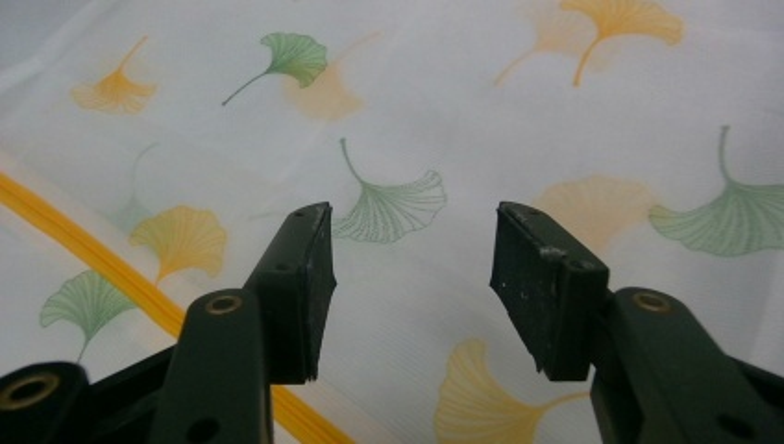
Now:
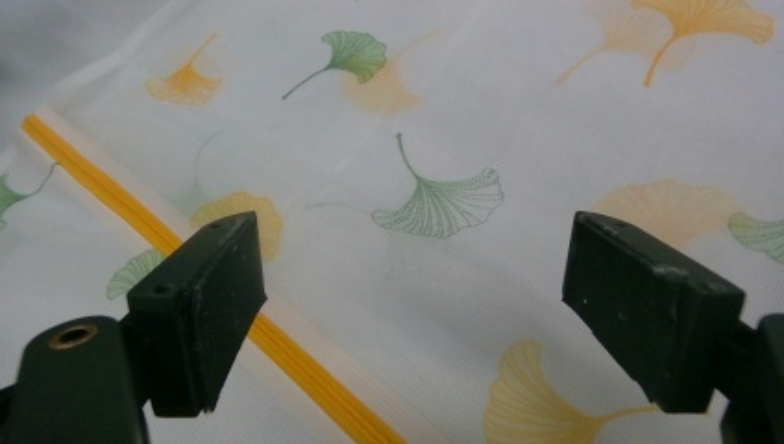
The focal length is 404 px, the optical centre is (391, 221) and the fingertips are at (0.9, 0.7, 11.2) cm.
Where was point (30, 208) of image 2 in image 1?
out of view
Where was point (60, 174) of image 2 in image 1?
out of view
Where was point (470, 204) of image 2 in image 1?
[415, 207]
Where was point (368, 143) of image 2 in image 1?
[312, 149]
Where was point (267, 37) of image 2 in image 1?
[202, 40]
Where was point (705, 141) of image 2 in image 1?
[628, 137]
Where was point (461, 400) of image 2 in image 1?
[412, 402]
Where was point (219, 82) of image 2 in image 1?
[153, 88]
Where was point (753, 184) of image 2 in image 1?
[669, 177]
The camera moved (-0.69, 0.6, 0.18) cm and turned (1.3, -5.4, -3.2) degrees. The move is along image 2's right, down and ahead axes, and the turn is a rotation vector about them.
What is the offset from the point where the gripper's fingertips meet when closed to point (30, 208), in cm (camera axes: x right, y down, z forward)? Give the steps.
Match in image 1: out of view, so can't triangulate
Depth ≈ 22.9 cm
Right of the camera ≈ -20.7 cm
Down from the camera ≈ -0.8 cm
Offset = (right, down, depth) - fingertips = (-20.7, -0.8, 22.9) - (0.9, 0.7, 11.2) = (-21.6, -1.5, 11.7) cm
Would closing now pinch that exact spot? no
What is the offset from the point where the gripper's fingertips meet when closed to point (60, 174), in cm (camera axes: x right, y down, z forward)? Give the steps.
Match in image 1: out of view, so can't triangulate
Depth ≈ 23.7 cm
Right of the camera ≈ -19.7 cm
Down from the camera ≈ -2.8 cm
Offset = (right, down, depth) - fingertips = (-19.7, -2.8, 23.7) - (0.9, 0.7, 11.2) = (-20.6, -3.5, 12.5) cm
Would closing now pinch that exact spot? no
